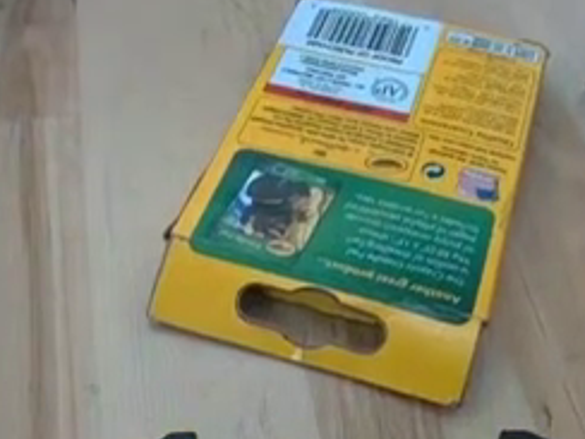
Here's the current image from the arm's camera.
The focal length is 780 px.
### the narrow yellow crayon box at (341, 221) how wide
approx. 0.069 m

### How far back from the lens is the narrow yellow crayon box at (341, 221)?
approx. 0.173 m

